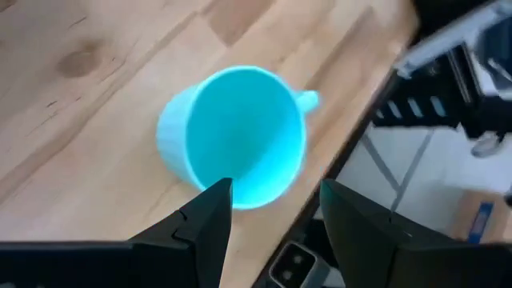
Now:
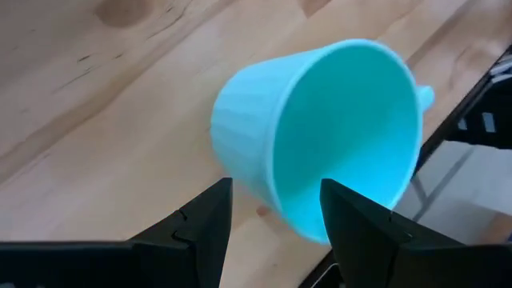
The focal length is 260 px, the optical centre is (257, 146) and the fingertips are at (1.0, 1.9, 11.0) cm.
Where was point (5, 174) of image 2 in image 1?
[3, 197]
